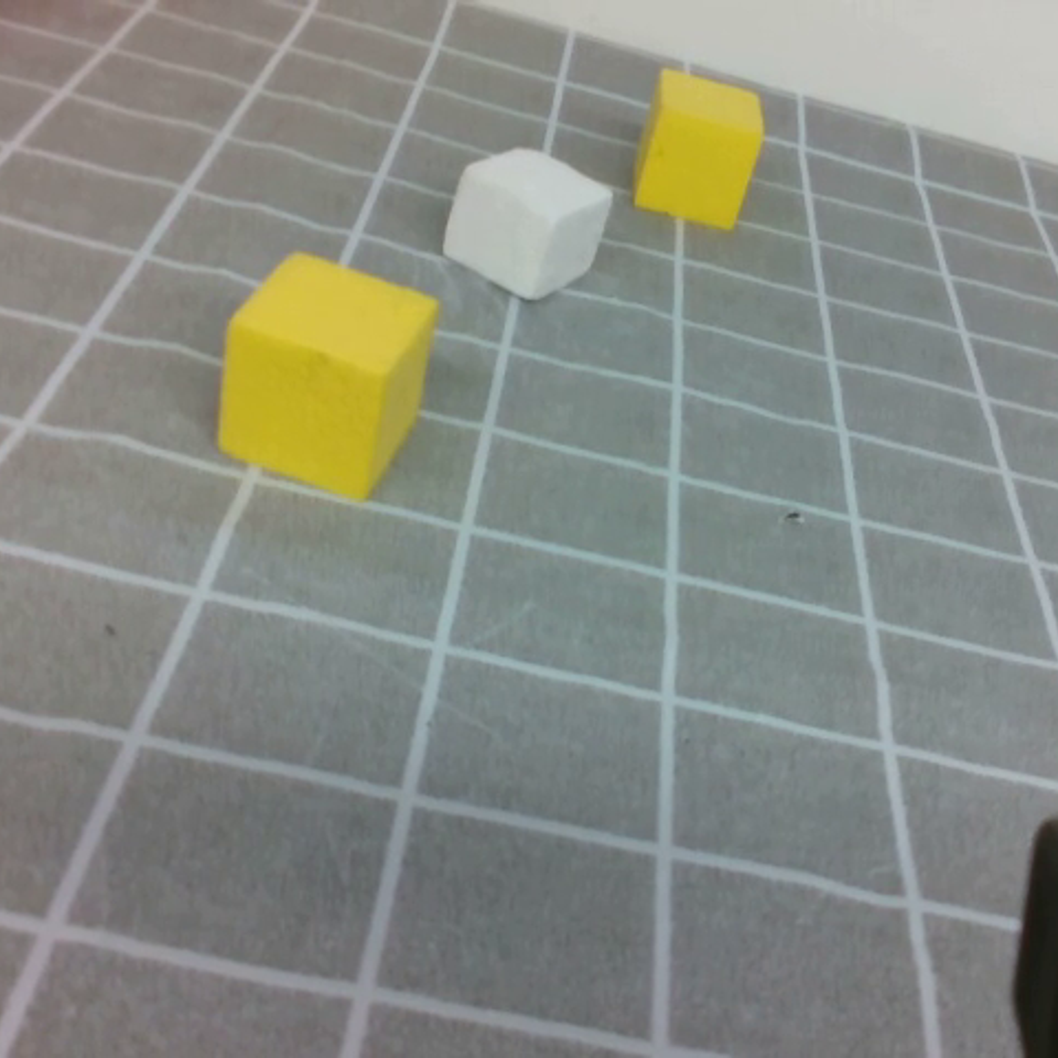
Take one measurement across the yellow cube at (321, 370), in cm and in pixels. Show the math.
Real span: about 4.8 cm
Endpoints: (286, 475), (356, 271)
Span in pixels = sqrt((356 - 286)^2 + (475 - 271)^2) = 216 px
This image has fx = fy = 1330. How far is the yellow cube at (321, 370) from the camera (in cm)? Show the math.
Depth = focal length * real span / span in pixels = 1330 * 4.8 / 216 = 29.6 cm
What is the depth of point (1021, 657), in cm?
31.8
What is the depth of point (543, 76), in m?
0.509
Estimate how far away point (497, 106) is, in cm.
47.7
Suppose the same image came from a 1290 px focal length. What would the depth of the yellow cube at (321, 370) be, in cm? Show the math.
Depth = focal length * real span / span in pixels = 1290 * 4.8 / 216 = 28.7 cm
